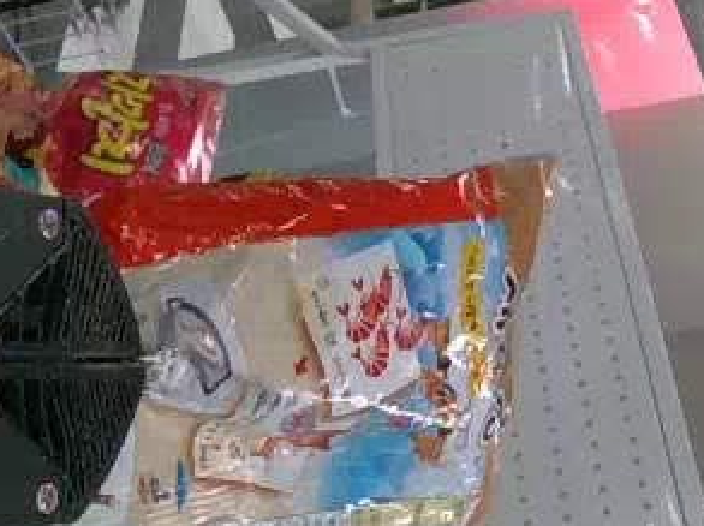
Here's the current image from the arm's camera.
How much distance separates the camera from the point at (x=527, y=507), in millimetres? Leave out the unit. 577
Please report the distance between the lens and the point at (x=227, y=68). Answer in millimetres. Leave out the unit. 938
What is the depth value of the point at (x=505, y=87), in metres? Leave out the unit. 0.833
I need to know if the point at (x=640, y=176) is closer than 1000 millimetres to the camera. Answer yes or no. no
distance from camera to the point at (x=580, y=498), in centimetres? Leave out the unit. 57.3
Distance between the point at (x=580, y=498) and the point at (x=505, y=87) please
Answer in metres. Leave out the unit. 0.397
